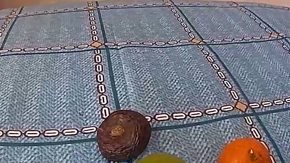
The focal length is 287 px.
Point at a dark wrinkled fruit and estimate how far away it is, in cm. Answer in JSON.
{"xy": [123, 135], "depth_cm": 20.6}
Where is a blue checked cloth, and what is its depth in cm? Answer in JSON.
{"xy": [23, 93], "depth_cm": 25.0}
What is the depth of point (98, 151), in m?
0.218
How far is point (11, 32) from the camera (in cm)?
33.8
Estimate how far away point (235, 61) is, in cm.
32.9
